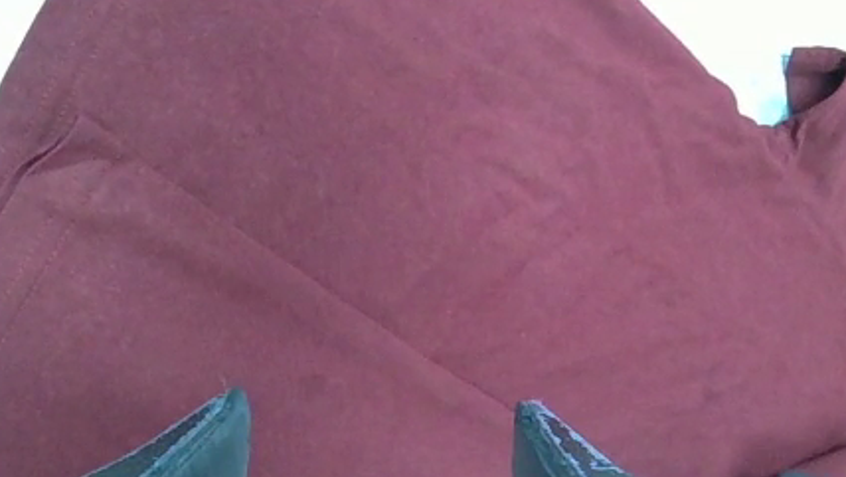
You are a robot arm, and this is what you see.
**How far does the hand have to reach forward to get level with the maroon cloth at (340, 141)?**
17.1 cm.

